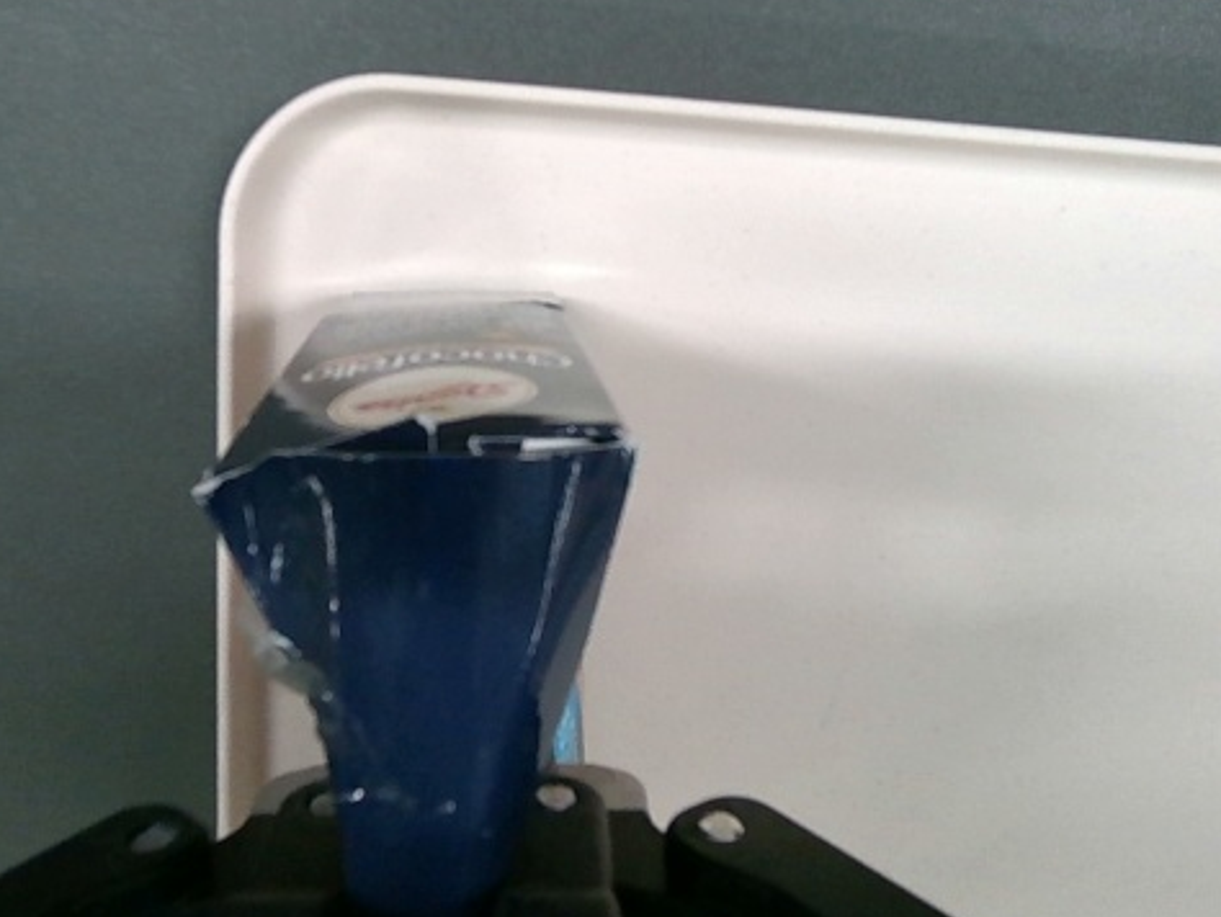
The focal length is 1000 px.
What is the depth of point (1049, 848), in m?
0.236
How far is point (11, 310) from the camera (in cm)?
20.4
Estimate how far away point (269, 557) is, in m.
0.100
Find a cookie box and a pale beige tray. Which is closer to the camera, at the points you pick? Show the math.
Cookie box: pixel (434, 609), depth ≈ 9.8 cm
Pale beige tray: pixel (936, 531), depth ≈ 21.8 cm
Comparison: 9.8 < 21.8
Closer: cookie box
